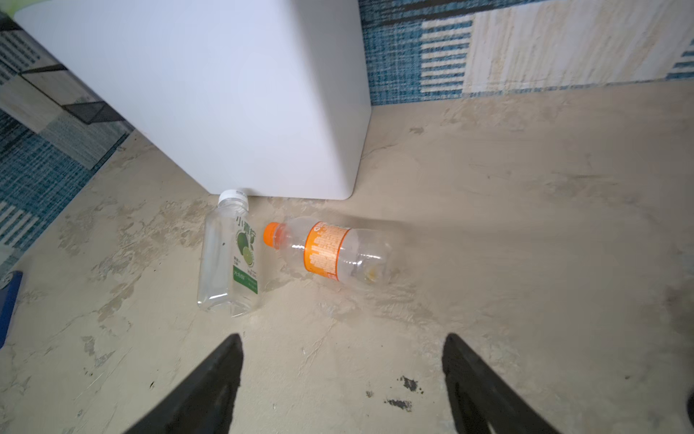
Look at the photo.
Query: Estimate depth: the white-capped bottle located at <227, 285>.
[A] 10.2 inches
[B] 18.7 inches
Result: A
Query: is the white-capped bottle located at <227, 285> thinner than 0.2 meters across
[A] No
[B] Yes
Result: B
